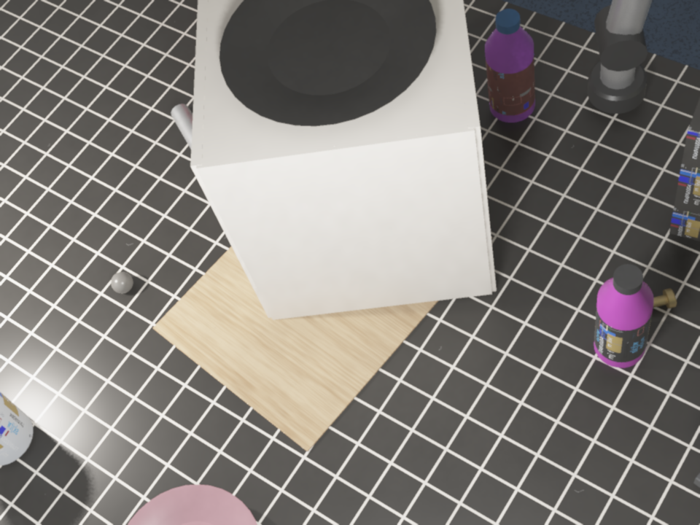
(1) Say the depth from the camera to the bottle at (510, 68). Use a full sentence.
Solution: In this image, the depth of the bottle at (510, 68) is roughly 1311 millimetres.
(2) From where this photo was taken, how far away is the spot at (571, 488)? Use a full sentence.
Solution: The z-distance from the camera to the spot at (571, 488) is 1143 millimetres.
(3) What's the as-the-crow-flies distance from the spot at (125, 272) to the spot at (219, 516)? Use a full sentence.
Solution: The spot at (125, 272) and the spot at (219, 516) are 359 millimetres apart.
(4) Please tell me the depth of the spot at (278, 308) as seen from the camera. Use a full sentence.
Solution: In this image, the depth of the spot at (278, 308) is roughly 1286 millimetres.
